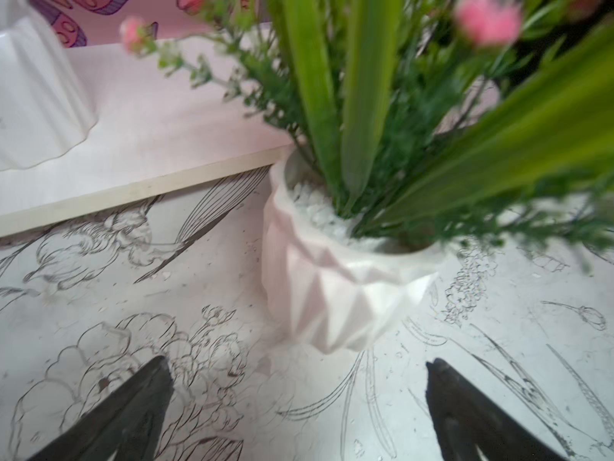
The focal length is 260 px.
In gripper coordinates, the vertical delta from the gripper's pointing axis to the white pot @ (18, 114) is 7cm up.
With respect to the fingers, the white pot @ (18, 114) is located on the left.
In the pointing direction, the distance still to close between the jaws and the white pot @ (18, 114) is 10cm.
